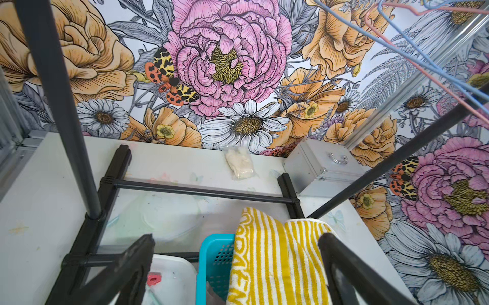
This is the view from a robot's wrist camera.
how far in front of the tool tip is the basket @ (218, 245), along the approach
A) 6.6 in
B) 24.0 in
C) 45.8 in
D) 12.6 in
A
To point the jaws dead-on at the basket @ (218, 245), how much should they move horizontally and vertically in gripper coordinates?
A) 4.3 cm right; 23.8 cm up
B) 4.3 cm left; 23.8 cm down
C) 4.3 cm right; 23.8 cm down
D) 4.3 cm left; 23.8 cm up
B
